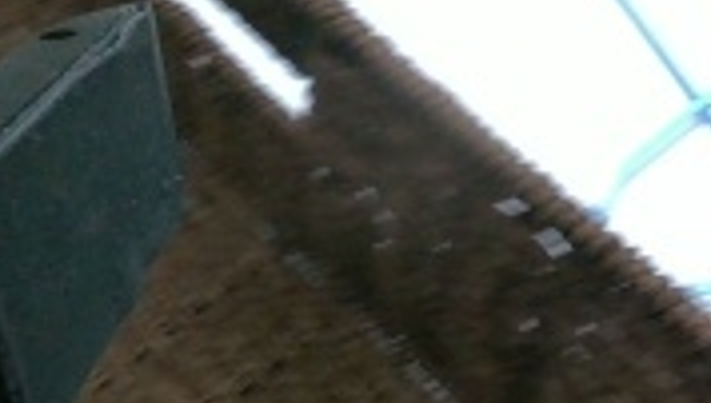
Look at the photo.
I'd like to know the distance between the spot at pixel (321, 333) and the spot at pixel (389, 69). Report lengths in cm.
Around 11.2 cm.
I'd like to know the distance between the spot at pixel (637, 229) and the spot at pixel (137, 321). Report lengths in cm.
Around 15.7 cm.
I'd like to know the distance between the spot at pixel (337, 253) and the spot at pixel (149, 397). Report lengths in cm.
Around 6.2 cm.
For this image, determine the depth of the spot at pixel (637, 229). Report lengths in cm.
About 27.9 cm from the camera.
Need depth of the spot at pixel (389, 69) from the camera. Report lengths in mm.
Depth: 161 mm.
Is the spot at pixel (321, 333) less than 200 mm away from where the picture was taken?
No
